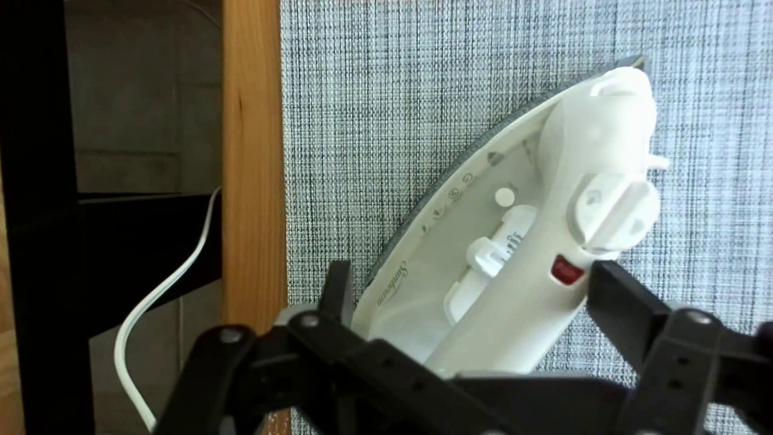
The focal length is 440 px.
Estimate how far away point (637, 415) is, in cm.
7.4
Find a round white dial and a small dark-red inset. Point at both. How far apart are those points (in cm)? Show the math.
Round white dial: pixel (616, 212), depth ≈ 16.0 cm
Small dark-red inset: pixel (566, 270), depth ≈ 16.4 cm
Offset in the image plane ≈ 2.7 cm
Depth offset = 16.4 - 16.0 = 0.4 cm
Distance = √(offset in the image plane² + depth offset²) = √(2.7² + 0.4²) = 2.7 cm
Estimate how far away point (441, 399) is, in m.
0.08
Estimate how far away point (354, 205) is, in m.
0.28
